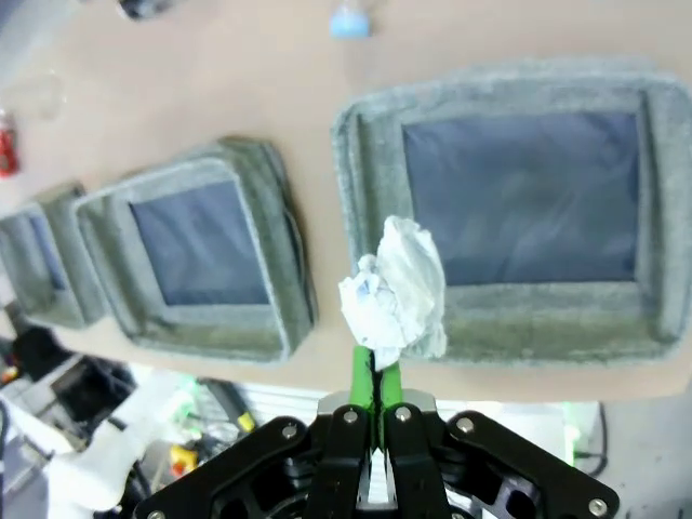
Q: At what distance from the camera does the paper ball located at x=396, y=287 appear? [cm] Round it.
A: Somewhere near 14 cm.
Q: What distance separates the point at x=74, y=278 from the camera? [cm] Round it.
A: The point at x=74, y=278 sits about 50 cm away.
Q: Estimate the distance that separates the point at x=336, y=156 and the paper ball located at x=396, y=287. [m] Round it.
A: About 0.18 m apart.
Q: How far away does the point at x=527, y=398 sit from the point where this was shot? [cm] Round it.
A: Maybe 41 cm.
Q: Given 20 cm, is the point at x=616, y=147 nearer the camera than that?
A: no
